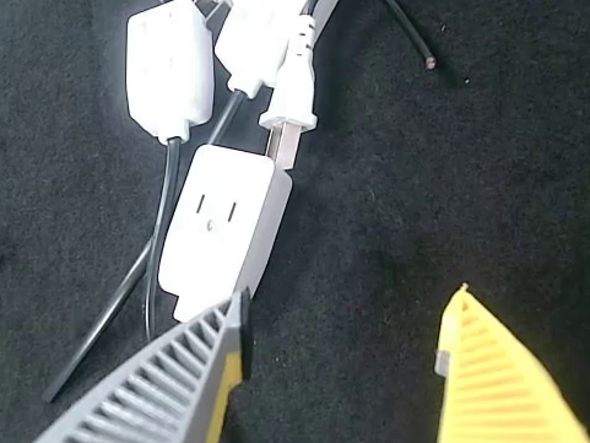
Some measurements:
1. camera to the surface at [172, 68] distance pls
202mm
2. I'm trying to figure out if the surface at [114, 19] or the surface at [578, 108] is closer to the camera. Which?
the surface at [578, 108]
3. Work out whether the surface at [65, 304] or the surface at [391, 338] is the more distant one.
the surface at [65, 304]
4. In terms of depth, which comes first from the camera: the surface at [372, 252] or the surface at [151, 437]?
the surface at [151, 437]
